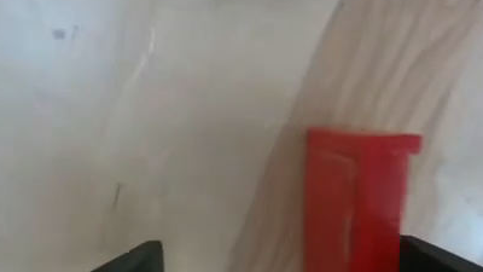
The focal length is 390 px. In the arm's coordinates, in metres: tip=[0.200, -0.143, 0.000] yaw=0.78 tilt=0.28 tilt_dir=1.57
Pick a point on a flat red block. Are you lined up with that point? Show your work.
Flat red block: at (360, 247)
Going straight down, the gripper lands at: (270, 236)
Gap right in the image ≈ 0.013 m
Gap up in the image ≈ 0.006 m (measured in the arm's xy plane; from this camera angle, the point appears below the landing spot)
Image right, in the arm's axes = (cos(yaw), sin(yaw)) = (cos(0.78), sin(0.78)) = (0.711, 0.703)
Image up, in the arm's axes = (-sin(yaw), cos(yaw)) = (-0.703, 0.711)
Move = gap right × image right + gap up × image up = 0.013 × (0.711, 0.703) + 0.006 × (-0.703, 0.711) = (0.005, 0.013) m
Goal = tip + move = (0.200, -0.143) + (0.005, 0.013) = (0.205, -0.130) m
Distance to move = √(0.005² + 0.013²) = 0.014 m
Lined up (within 0.02 m)? 0.014 < 0.02, so yes
